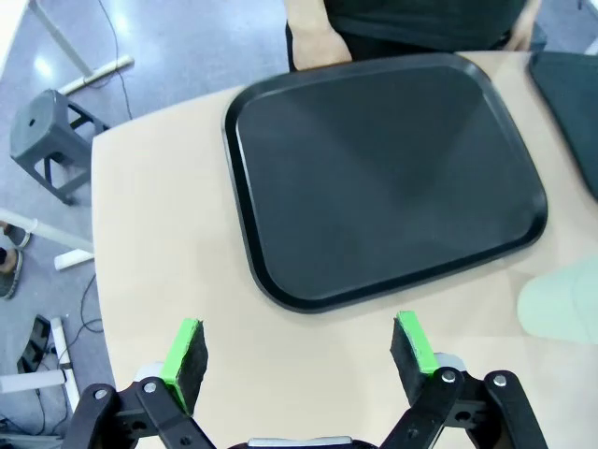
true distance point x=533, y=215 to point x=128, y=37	2026 millimeters
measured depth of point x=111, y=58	1492 millimeters
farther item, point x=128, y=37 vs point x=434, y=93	point x=128, y=37
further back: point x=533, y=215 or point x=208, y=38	point x=208, y=38
